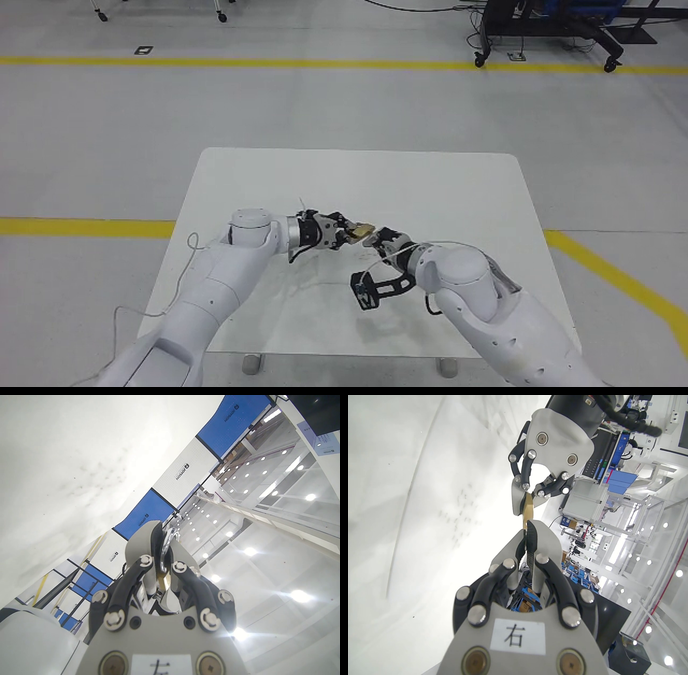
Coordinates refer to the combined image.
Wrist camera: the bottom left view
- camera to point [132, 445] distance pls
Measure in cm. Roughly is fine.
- 15 cm
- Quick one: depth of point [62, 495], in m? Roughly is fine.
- 0.11 m
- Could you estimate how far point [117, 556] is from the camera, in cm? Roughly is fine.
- 421 cm
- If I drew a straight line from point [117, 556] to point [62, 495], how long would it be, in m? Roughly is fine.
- 4.43 m
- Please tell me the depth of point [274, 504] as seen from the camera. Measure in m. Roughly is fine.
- 8.14 m
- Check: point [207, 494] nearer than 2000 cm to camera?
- yep
